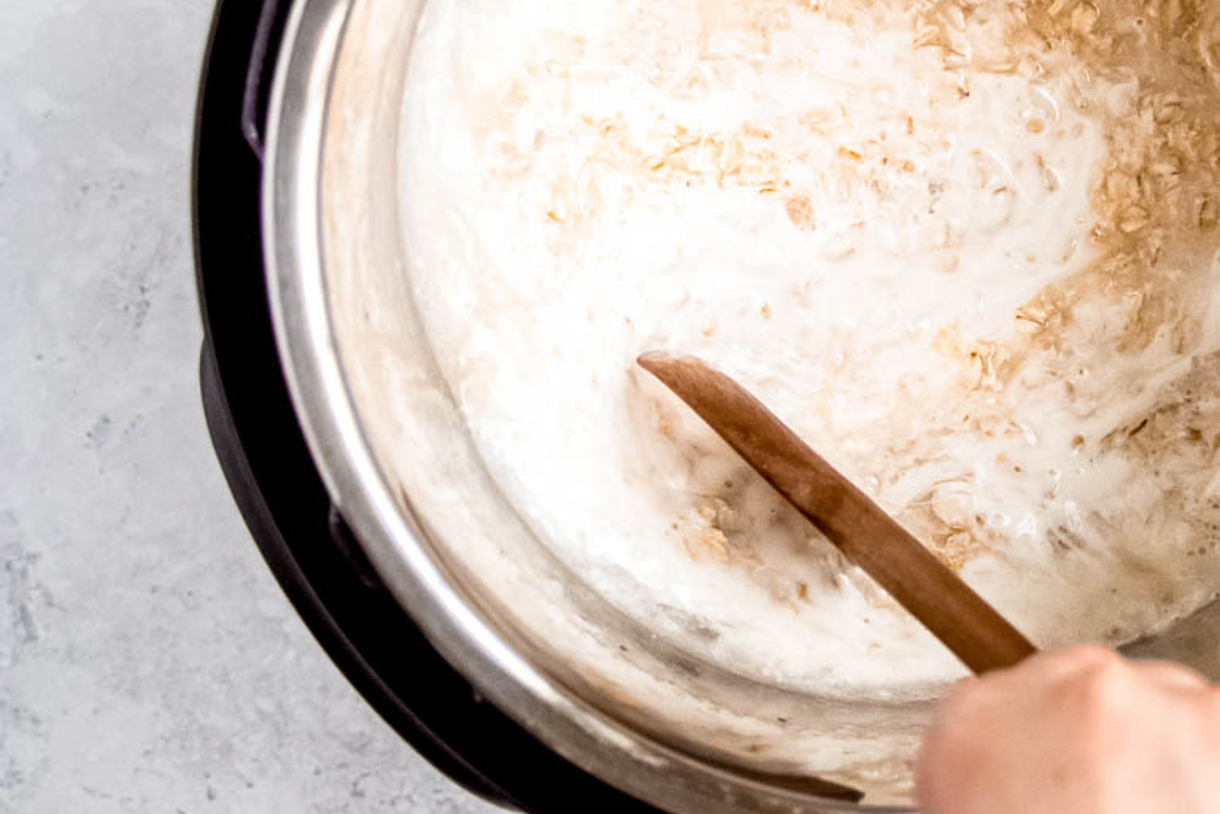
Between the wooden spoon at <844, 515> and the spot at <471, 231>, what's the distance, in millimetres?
106

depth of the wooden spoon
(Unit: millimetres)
469

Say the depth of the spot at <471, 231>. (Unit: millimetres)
513

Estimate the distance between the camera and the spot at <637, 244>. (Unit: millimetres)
525

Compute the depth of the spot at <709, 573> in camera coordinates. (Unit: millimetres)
520

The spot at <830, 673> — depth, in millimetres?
516

